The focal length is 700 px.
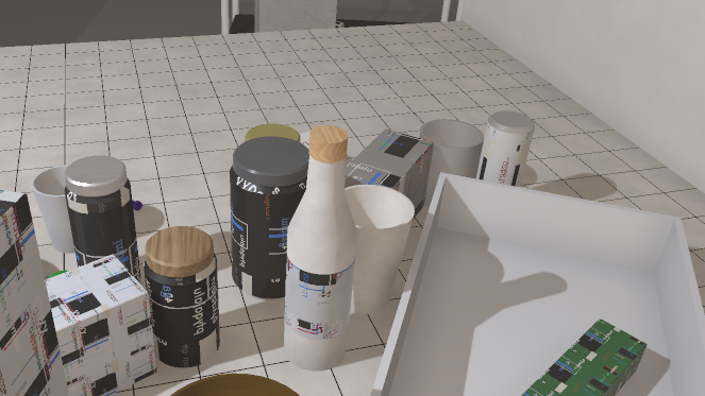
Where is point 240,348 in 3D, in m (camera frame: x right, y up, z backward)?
(-0.107, -0.144, -0.658)

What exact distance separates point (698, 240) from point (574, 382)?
372 mm

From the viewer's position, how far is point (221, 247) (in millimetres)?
788

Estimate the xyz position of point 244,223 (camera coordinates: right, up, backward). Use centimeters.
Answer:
(-10.6, -2.5, -67.1)

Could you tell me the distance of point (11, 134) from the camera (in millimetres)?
972

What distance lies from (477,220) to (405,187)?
10.4cm

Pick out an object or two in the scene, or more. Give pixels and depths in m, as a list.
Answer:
- box (568, 395): 0.593 m
- cup (378, 243): 0.653 m
- bottle (320, 259): 0.572 m
- jar (101, 211): 0.636 m

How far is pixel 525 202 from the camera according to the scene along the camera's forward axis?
0.805 metres

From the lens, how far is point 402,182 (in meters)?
0.774

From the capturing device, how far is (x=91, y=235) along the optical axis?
2.125 feet

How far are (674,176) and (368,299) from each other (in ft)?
1.805

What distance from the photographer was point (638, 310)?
75.1 cm

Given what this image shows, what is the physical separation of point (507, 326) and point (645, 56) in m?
0.546

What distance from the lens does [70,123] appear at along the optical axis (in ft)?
3.322

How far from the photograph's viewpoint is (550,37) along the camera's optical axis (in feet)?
4.117
